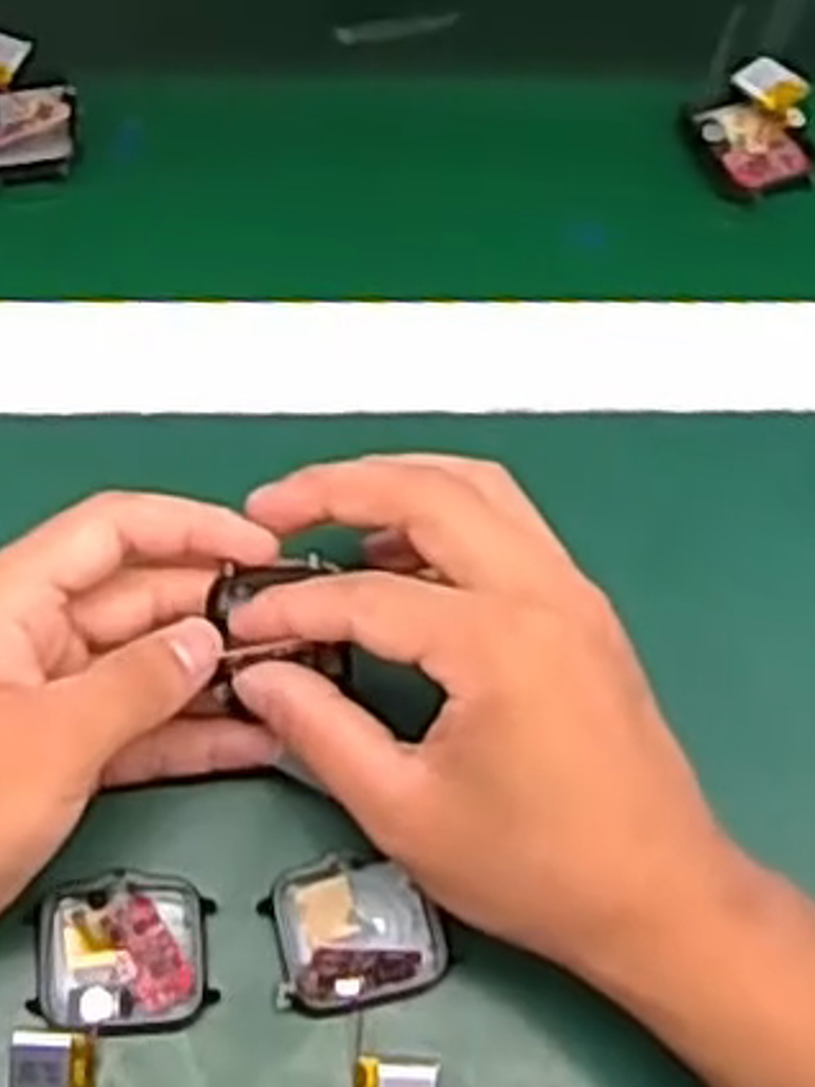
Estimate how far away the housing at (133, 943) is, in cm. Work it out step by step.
Edges: (36, 953), (208, 953)
Physical span ≈ 4.5 cm
Span in the image = 208 - 36 = 172 px
Focal length ≈ 1570 px
Depth = focal length × physical span / span in the image = 1570 × 4.5 / 172 = 41.1 cm
